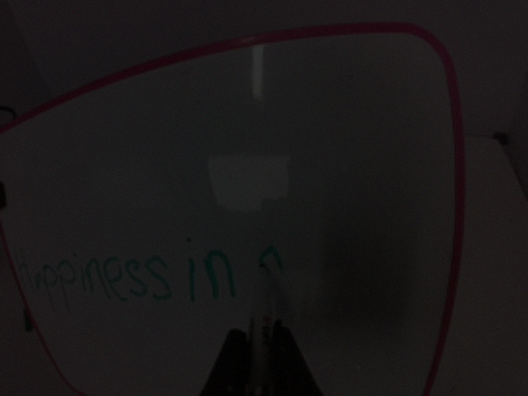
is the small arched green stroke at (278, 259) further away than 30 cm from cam No
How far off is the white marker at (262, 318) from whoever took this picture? 9.3 cm
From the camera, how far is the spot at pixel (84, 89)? 14.7 cm
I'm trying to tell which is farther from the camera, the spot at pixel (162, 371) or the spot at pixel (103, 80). The spot at pixel (162, 371)
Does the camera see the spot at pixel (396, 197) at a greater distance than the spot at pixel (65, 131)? No
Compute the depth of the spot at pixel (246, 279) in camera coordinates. 15.3 cm
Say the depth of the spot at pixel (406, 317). 13.9 cm
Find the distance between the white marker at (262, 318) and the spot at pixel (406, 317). 10.0 cm
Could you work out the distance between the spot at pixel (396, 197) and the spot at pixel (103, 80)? 17.6 cm
